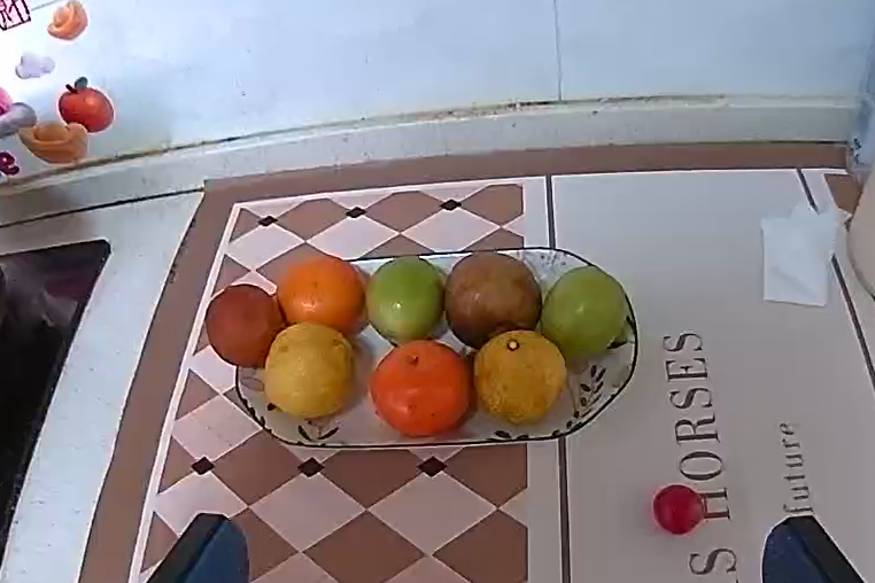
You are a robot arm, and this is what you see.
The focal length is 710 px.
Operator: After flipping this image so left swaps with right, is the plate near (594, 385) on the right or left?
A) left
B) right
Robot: A) left
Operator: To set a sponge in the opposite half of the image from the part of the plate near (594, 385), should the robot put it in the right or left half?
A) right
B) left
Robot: B) left
